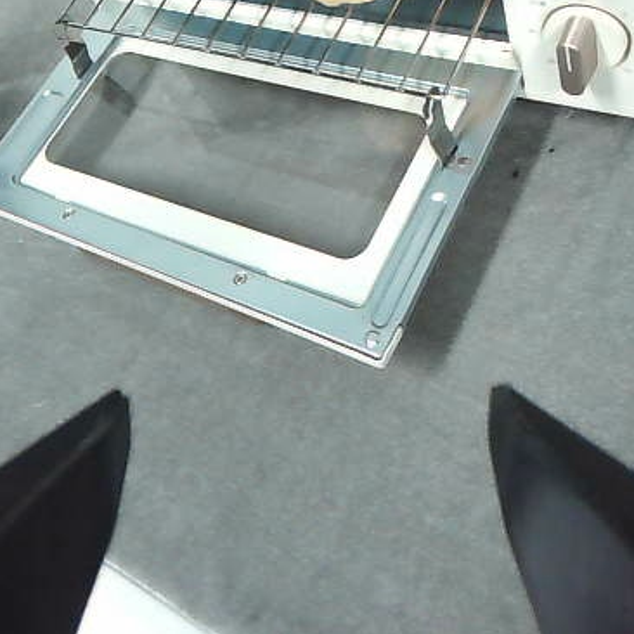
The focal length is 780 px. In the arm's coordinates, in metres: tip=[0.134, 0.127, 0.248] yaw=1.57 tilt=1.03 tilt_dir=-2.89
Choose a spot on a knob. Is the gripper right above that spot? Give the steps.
Knob: pixel (589, 38)
Where the gripper would land: (527, 627)
Error right in the picture ≈ 0.069 m
Error up in the picture ≈ 0.204 m
Picture right, in the arm's axes = (cos(yaw), sin(yaw)) = (cos(1.57), sin(1.57)) = (0.001, 1.000)
Picture up, in the arm's axes = (-sin(yaw), cos(yaw)) = (-1.000, 0.001)
Move = error right × picture right + error up × picture up = 0.069 × (0.001, 1.000) + 0.204 × (-1.000, 0.001) = (-0.204, 0.069) m
Target = tip + move = (0.134, 0.127) + (-0.204, 0.069) = (-0.070, 0.196) m
Length of the move = √((-0.204)² + 0.069²) = 0.215 m
Lined up (within 0.02 m)? 0.215 ≥ 0.02, so no
